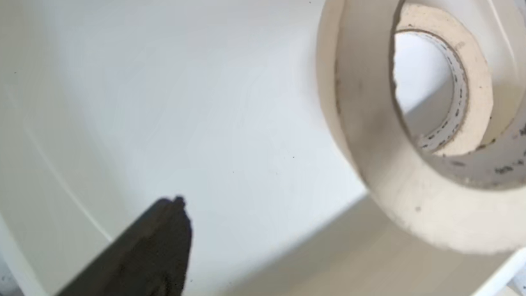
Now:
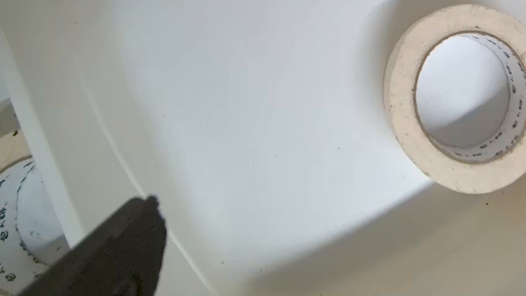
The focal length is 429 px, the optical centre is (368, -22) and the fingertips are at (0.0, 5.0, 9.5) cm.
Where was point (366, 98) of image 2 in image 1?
[312, 105]
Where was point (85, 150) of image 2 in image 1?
[33, 197]
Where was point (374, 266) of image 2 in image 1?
[335, 265]
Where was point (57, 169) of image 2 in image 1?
[3, 221]
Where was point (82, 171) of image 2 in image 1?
[30, 218]
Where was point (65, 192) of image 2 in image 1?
[14, 244]
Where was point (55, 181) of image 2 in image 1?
[3, 234]
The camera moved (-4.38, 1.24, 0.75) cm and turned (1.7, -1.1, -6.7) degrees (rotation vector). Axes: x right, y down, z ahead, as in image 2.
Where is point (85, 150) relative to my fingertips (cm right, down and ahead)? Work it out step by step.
Match in image 1: (33, 197)
Lens distortion: small
With the camera's turn undone = (33, 197) rotated by (-1.7, 1.1, 6.7) degrees = (18, 169)
Shift in x = 18 − 85 = -67 px
Pixels from centre = 18 − 368 = -350 px
Depth = (focal length × move right − pixels from centre × move ahead) / shift = (429 × (-4.38) − (-350) × 0.75) / (-67) = (-1879.02 − (-262.5)) / (-67) = -1616.52 / (-67) = 24.1 cm
Right of the camera ≈ -15.9 cm
Down from the camera ≈ 9.1 cm
Offset = (right, down, depth) − fingertips = (-15.9, 9.1, 24.1) − (0.0, 5.0, 9.5) = (-15.9, 4.1, 14.6) cm
If I closed now, would that point be between the fingertips? no
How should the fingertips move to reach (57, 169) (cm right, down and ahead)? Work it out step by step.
Match in image 1: (3, 221)
Lens distortion: small
With the camera's turn undone = (3, 221) rotated by (-1.7, 1.1, 6.7) degrees = (-15, 190)
Shift in x = -15 − 57 = -72 px
Pixels from centre = -15 − 368 = -383 px
Depth = (focal length × move right − pixels from centre × move ahead) / shift = (429 × (-4.38) − (-383) × 0.75) / (-72) = (-1879.02 − (-287.25)) / (-72) = -1591.77 / (-72) = 22.1 cm
Right of the camera ≈ -16.1 cm
Down from the camera ≈ 9.2 cm
Offset = (right, down, depth) − fingertips = (-16.1, 9.2, 22.1) − (0.0, 5.0, 9.5) = (-16.1, 4.2, 12.6) cm
If I closed now, would that point be between the fingertips? no
